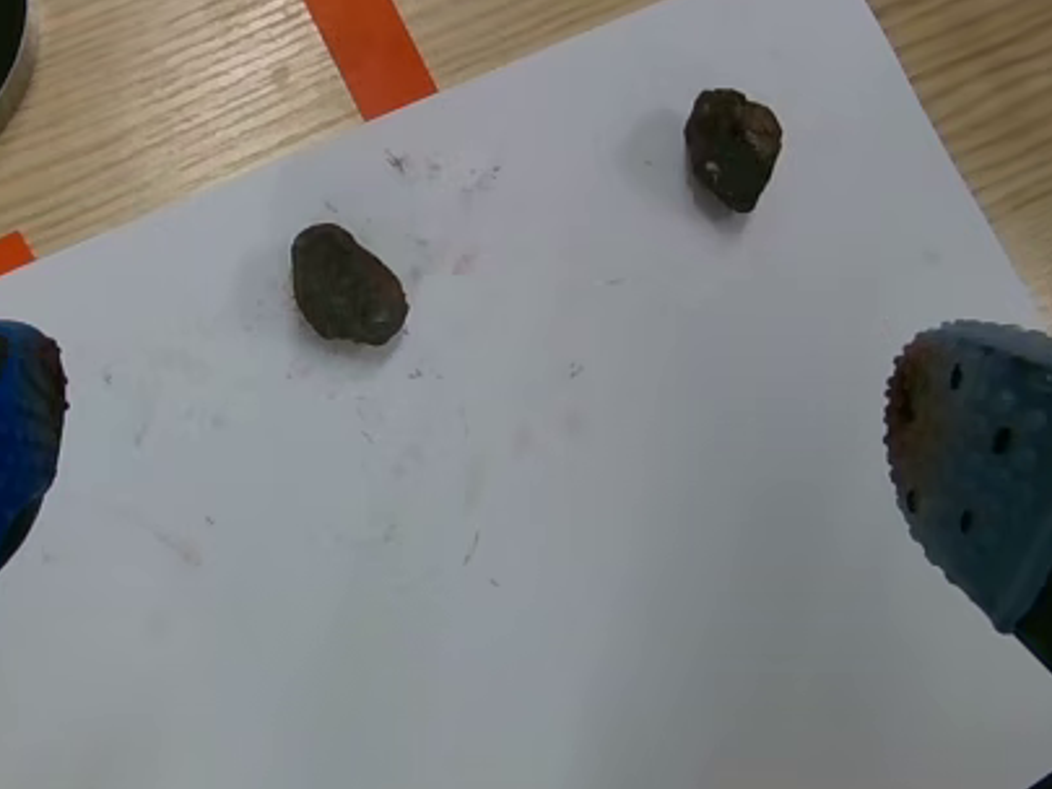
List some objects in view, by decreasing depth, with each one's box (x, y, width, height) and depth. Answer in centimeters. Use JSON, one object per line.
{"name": "dark brown rock", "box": [686, 88, 96, 125], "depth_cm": 23.5}
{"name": "dark brown rock", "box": [291, 223, 117, 122], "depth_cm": 21.7}

